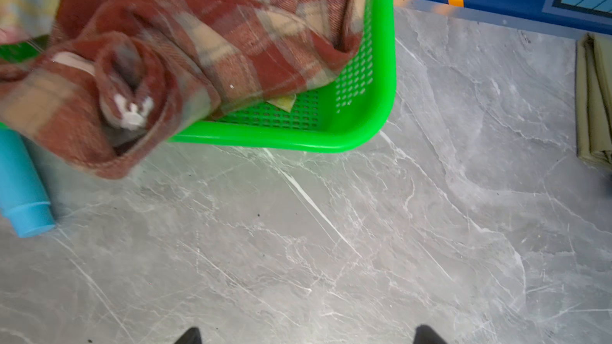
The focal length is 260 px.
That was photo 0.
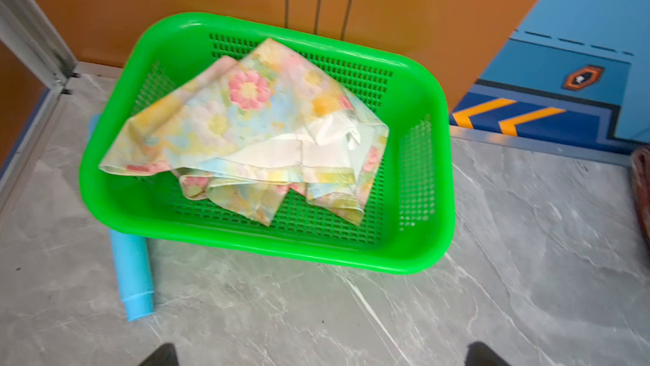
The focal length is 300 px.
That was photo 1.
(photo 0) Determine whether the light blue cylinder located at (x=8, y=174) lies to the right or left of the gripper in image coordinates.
left

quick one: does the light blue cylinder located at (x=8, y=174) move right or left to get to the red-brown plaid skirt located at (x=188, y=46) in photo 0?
right

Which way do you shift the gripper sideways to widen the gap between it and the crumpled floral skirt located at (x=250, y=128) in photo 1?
right

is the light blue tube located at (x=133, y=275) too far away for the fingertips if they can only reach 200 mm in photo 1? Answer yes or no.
yes

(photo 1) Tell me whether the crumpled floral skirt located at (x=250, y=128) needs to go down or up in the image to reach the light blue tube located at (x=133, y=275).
down

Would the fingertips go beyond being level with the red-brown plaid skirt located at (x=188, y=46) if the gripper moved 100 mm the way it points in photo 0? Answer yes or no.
no

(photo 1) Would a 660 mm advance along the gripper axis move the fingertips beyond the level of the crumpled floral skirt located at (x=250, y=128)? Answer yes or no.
yes

